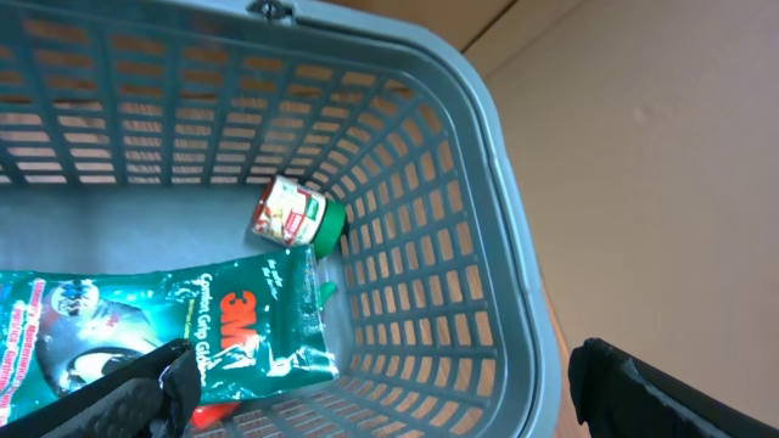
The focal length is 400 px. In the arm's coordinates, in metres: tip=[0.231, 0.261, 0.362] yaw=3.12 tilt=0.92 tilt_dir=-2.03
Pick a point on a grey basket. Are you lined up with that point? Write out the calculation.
Grey basket: pixel (511, 243)
Going straight down, the gripper lands at: (221, 357)
Gap right in the picture ≈ 0.158 m
Gap up in the picture ≈ 0.078 m
Picture right, in the arm's axes = (cos(yaw), sin(yaw)) = (cos(3.12), sin(3.12)) = (-1.000, 0.022)
Picture up, in the arm's axes = (-sin(yaw), cos(yaw)) = (-0.022, -1.000)
Move = gap right × picture right + gap up × picture up = 0.158 × (-1.000, 0.022) + 0.078 × (-0.022, -1.000) = (-0.160, -0.075) m
New position = tip + move = (0.231, 0.261) + (-0.160, -0.075) = (0.071, 0.186) m
Distance to move = √((-0.160)² + (-0.075)²) = 0.177 m
Lined up (within 0.02 m)? 0.177 ≥ 0.02, so no
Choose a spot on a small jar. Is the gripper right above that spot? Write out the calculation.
Small jar: pixel (296, 218)
Going straight down, the gripper lands at: (221, 357)
Gap right in the picture ≈ 0.050 m
Gap up in the picture ≈ 0.131 m
Picture right, in the arm's axes = (cos(yaw), sin(yaw)) = (cos(3.12), sin(3.12)) = (-1.000, 0.022)
Picture up, in the arm's axes = (-sin(yaw), cos(yaw)) = (-0.022, -1.000)
Move = gap right × picture right + gap up × picture up = 0.050 × (-1.000, 0.022) + 0.131 × (-0.022, -1.000) = (-0.053, -0.130) m
New position = tip + move = (0.231, 0.261) + (-0.053, -0.130) = (0.178, 0.131) m
Distance to move = √((-0.053)² + (-0.130)²) = 0.140 m
Lined up (within 0.02 m)? 0.140 ≥ 0.02, so no
